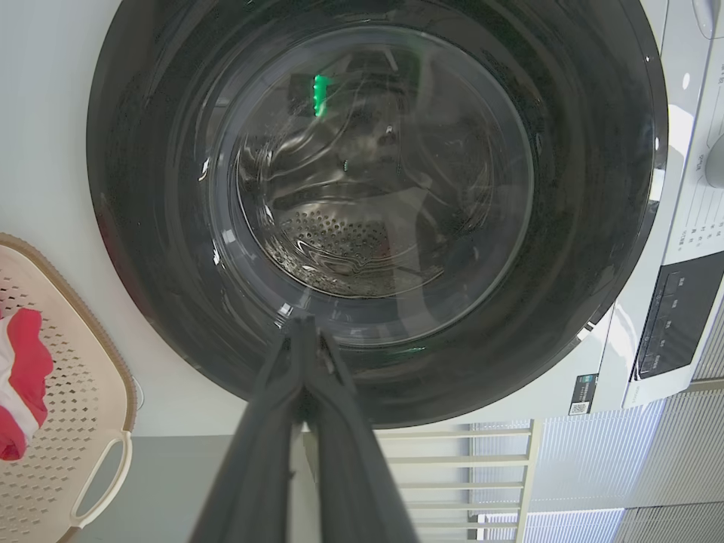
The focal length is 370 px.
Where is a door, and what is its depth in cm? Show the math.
Position in the image: (586, 226)
Opposite edges: (96, 214), (652, 214)
Size in the image = 652 - 96 = 556 px
Real size ≈ 44.5 cm
Distance from the camera = focal length * real size / size in the image = 370 * 44.5 / 556 = 29.6 cm
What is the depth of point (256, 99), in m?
0.300
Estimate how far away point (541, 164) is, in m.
0.286
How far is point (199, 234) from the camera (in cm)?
33.4
